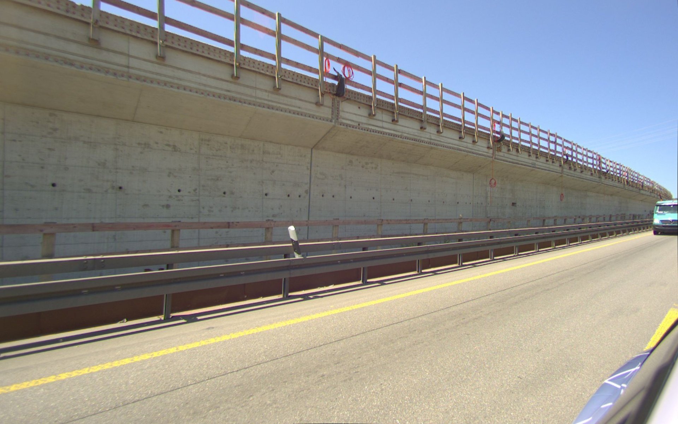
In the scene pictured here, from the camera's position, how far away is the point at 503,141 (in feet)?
54.6

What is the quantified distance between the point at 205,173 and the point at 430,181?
31.4ft

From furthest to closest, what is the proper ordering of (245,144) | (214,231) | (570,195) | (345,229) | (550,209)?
(570,195)
(550,209)
(345,229)
(245,144)
(214,231)

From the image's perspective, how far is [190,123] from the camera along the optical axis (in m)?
8.34

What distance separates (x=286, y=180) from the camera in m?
10.3

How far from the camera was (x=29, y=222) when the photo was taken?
6.61 metres

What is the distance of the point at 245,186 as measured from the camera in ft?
31.0

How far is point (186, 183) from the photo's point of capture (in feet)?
27.8

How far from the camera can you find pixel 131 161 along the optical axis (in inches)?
303

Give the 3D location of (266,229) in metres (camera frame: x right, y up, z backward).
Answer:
(-1.62, -0.50, -8.27)

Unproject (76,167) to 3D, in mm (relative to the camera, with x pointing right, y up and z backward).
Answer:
(-5197, 779, -7066)

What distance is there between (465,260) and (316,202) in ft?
17.3

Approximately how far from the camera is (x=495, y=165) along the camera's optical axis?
56.8 ft

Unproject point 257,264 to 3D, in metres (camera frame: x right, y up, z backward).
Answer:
(-2.12, -1.49, -9.64)

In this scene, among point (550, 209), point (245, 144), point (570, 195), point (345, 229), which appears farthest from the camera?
point (570, 195)

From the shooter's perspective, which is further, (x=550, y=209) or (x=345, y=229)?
(x=550, y=209)

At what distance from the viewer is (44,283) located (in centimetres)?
672

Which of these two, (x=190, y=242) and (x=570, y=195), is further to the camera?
(x=570, y=195)

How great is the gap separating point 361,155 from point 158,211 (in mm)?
6741

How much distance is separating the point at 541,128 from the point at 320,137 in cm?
1563

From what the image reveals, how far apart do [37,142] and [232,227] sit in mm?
3916

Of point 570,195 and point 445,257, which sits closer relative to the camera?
point 445,257

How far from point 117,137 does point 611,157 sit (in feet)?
125
